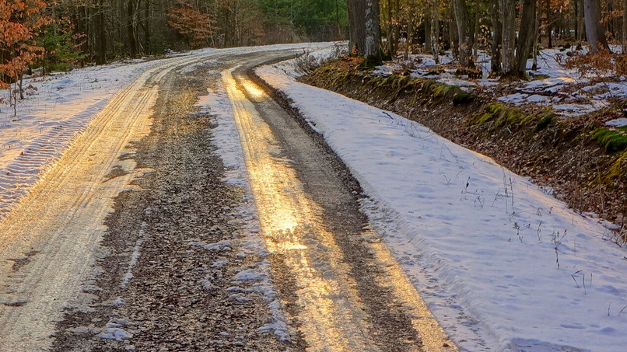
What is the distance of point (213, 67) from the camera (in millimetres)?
31369

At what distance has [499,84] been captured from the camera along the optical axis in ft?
65.2

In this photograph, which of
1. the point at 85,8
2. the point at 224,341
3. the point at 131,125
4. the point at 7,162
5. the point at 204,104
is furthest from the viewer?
the point at 85,8

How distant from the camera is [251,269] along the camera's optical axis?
7.64 m

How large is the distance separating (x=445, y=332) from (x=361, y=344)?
0.71 metres

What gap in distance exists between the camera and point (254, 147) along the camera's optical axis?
13.9m

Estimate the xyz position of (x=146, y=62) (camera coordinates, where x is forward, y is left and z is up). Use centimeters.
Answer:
(3501, 712, 484)

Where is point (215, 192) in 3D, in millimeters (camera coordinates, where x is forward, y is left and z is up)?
(10666, 1250, -211)

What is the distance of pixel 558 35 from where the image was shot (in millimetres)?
50496

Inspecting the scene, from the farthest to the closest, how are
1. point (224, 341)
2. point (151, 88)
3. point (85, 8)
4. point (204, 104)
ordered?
point (85, 8), point (151, 88), point (204, 104), point (224, 341)

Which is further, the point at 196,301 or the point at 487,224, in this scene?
the point at 487,224

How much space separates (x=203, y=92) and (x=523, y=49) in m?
7.88

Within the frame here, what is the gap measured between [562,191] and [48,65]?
21.6 meters

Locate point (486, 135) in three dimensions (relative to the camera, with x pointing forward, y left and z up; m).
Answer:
(15.69, -2.97, 0.76)

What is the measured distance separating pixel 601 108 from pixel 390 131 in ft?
11.3

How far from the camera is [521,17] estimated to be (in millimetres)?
20358

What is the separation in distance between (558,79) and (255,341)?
52.3ft

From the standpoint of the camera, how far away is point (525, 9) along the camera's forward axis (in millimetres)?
20325

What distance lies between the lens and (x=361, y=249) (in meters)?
8.48

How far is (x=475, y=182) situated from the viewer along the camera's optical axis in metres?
11.7

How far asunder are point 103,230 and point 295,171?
12.9 feet

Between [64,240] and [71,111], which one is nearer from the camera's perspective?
[64,240]
